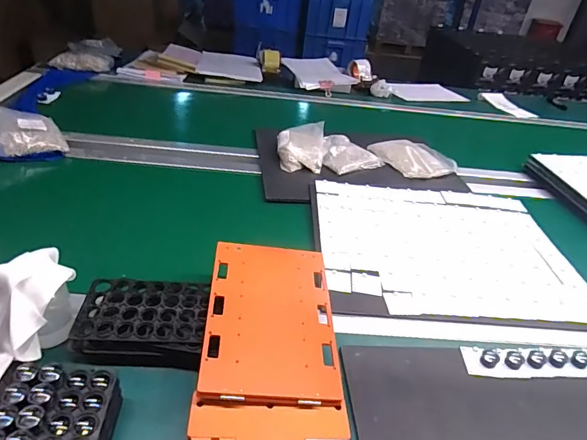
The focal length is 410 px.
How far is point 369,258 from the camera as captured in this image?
72.4 centimetres

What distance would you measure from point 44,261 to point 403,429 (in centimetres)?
46.4

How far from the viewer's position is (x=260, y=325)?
1.674ft

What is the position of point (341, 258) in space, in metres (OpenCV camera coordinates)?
(0.083, 0.067, 0.711)

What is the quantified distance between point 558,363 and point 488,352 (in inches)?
3.96

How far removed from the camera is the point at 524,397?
1.731ft

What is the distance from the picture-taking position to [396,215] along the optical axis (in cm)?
83.3

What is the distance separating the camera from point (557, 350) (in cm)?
59.1

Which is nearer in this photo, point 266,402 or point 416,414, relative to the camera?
point 266,402

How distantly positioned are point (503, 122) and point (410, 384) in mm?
1170

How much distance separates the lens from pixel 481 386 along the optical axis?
0.539 meters

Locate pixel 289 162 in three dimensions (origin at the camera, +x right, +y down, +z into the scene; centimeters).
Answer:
(-0.9, -13.1, 94.2)

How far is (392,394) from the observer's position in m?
0.518

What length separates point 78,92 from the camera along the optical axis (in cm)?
124.2

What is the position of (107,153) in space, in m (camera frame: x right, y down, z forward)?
(-0.432, -0.153, 0.946)

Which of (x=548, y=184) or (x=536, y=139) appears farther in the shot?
(x=536, y=139)

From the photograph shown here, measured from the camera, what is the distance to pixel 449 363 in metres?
0.565

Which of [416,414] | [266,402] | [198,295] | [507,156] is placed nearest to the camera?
[266,402]

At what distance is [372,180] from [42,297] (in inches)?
26.98

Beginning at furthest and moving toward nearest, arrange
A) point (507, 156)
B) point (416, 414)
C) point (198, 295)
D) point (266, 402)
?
point (507, 156), point (198, 295), point (416, 414), point (266, 402)

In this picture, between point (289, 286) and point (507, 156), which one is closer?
point (289, 286)

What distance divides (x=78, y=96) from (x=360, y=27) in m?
1.779

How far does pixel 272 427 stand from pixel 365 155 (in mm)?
710
